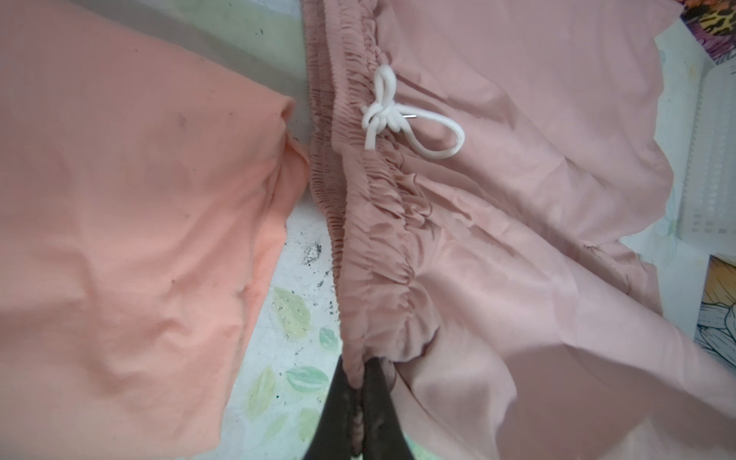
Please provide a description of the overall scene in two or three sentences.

Two pieces of fabric lie on a pale surface printed with green leaves: a peach-coloured one on the left and a dusty pink garment with a gathered waistband and a tied white cord on the right. A dark gripper reaches in from the bottom edge at the waistband. Part of a translucent white plastic container is visible at the right edge.

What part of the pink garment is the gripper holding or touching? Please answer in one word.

Waistband

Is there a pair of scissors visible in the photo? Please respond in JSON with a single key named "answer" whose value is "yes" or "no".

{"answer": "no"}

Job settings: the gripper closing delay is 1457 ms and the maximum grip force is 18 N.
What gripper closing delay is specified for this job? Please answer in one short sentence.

The gripper closing delay is 1457 ms.

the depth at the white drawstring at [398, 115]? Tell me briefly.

Approximately 16.9 cm.

